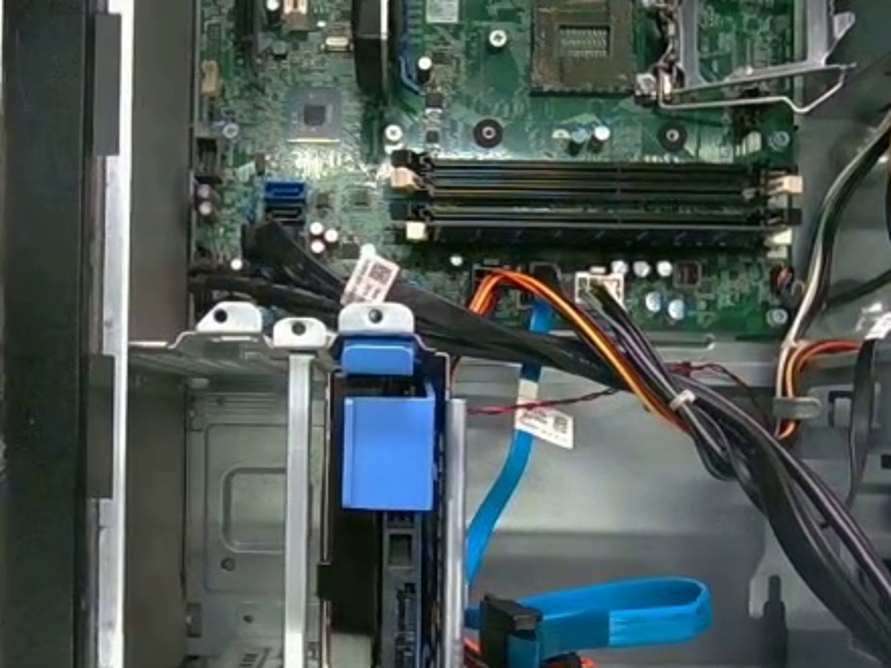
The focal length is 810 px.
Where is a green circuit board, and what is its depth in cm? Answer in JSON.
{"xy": [284, 112], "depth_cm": 33.1}
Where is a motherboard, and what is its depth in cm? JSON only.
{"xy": [434, 94], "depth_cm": 32.9}
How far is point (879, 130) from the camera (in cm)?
31.9
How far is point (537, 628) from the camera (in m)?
0.185
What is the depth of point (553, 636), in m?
0.187
